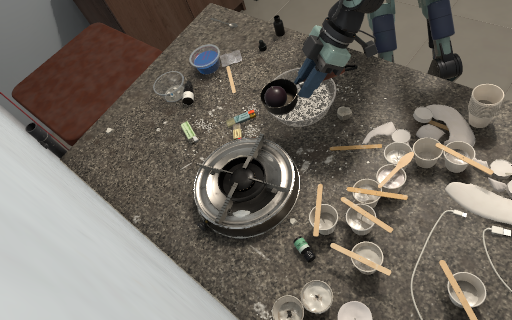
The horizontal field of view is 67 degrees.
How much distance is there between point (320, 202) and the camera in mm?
776

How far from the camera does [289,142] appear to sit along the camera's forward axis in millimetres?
933

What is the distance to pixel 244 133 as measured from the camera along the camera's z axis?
98.3 centimetres

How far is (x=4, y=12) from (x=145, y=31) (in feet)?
2.165

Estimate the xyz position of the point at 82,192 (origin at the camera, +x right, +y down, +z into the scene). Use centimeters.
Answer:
(-22.1, 4.1, 49.5)

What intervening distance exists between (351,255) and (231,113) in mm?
501

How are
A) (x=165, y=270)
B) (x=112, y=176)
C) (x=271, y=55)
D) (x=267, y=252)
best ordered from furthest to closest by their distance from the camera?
(x=271, y=55) > (x=112, y=176) > (x=267, y=252) > (x=165, y=270)

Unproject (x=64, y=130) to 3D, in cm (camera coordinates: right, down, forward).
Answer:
(-62.9, -9.7, 127.9)

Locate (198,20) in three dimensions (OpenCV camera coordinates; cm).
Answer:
(-19.2, -46.6, 130.1)

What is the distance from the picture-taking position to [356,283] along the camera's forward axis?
719 mm

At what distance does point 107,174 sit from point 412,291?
0.769 metres

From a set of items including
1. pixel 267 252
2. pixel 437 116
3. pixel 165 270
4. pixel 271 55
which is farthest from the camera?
pixel 271 55

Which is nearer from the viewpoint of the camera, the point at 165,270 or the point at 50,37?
the point at 165,270

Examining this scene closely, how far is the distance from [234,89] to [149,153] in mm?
288

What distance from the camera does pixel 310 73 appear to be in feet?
2.661

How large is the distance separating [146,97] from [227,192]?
46.8 centimetres

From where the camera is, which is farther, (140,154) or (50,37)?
(50,37)

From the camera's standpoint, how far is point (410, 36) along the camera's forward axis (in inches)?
80.86

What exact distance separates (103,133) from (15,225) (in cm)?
108.5

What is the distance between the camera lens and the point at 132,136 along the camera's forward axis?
1.076 m

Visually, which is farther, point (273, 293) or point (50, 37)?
point (50, 37)

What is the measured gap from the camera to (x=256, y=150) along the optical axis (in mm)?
880

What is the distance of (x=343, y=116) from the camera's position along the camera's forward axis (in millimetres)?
916
